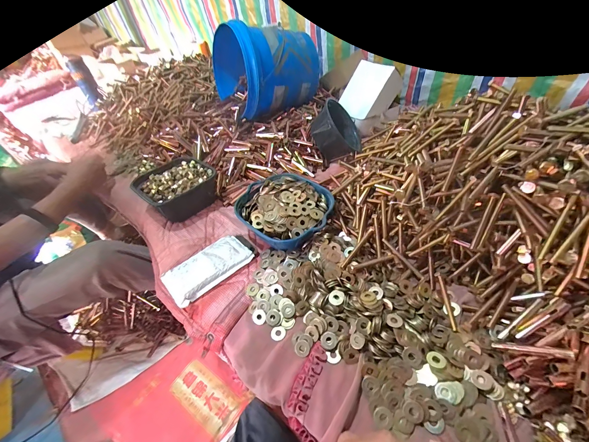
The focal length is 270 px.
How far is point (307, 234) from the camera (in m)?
0.56
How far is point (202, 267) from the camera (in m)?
0.53
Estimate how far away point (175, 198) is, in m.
0.64
